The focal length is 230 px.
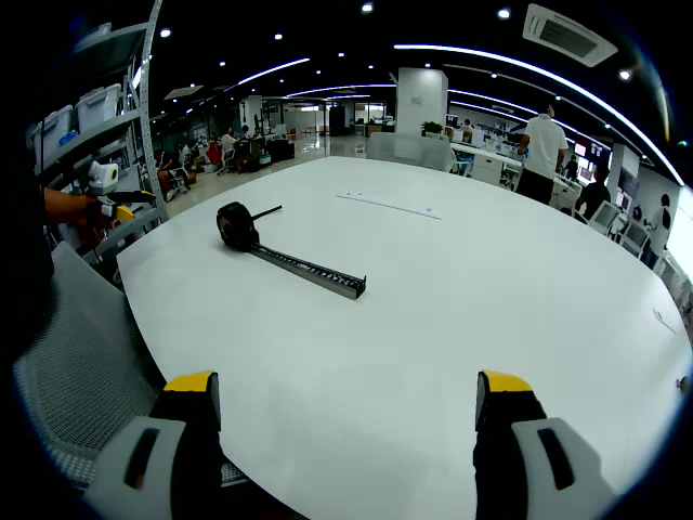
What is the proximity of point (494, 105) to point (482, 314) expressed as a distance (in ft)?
22.304

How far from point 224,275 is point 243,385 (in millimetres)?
207

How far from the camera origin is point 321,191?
0.678 metres

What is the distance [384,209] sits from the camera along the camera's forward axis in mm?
554

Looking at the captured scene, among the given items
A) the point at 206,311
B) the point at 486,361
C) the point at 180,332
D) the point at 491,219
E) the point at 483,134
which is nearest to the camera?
the point at 486,361

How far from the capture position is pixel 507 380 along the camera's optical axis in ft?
0.267

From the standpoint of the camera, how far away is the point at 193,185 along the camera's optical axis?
12.449 feet

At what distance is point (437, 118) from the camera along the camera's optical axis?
4.197 metres

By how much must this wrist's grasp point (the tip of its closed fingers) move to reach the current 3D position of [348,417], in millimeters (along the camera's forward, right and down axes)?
(51, -6, 75)

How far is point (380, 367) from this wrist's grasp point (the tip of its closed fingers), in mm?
109

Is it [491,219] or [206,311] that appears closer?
[206,311]

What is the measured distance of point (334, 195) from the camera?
637mm

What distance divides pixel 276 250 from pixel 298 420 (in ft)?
0.945

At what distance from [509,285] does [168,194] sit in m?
4.852

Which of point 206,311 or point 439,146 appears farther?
point 439,146

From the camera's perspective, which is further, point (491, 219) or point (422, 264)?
point (491, 219)

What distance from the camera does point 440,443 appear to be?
0.149 m

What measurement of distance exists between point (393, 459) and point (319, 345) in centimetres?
14.7

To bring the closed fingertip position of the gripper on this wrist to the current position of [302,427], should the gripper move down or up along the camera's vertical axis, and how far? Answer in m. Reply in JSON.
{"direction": "down", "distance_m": 0.083}

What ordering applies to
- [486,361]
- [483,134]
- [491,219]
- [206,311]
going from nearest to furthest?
[486,361] < [206,311] < [491,219] < [483,134]

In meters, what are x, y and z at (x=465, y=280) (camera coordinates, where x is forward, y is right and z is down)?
(0.335, 0.184, 0.020)

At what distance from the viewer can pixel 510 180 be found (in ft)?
7.442

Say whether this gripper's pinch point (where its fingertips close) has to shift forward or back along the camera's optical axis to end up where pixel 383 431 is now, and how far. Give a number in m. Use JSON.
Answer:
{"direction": "forward", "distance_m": 0.039}

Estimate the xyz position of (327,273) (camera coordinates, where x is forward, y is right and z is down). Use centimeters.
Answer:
(33.4, -3.3, 0.9)

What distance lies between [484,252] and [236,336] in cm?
45.0

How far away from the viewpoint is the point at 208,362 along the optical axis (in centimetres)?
21.3

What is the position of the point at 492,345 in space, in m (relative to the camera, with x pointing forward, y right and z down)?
(0.232, 0.176, 0.096)
